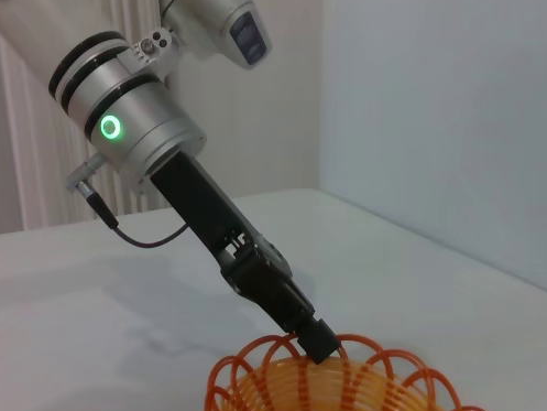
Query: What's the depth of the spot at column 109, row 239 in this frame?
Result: about 716 millimetres
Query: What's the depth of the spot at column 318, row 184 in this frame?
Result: about 925 millimetres
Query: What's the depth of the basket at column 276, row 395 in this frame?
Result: about 379 millimetres
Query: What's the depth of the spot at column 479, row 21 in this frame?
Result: about 621 millimetres
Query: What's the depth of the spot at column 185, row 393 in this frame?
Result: about 430 millimetres
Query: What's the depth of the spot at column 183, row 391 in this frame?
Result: about 433 millimetres
